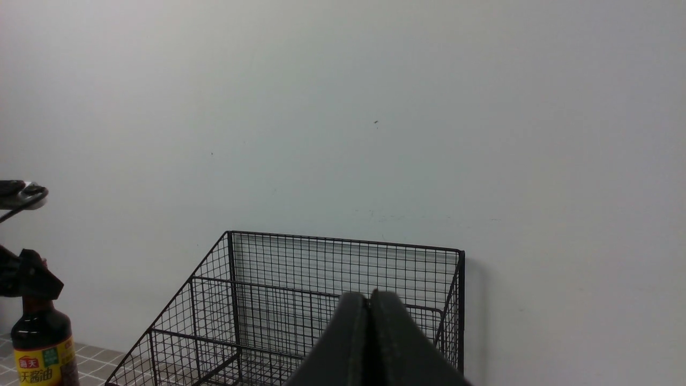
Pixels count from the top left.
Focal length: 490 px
1. Along the viewing direction, how far away is the surface at column 587, row 258?
0.565 m
2. Say how far the surface at column 75, row 184 is from the rack seen at column 321, row 279. Answer none if you can't see it.
0.495 m
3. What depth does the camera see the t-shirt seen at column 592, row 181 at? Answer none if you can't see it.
none
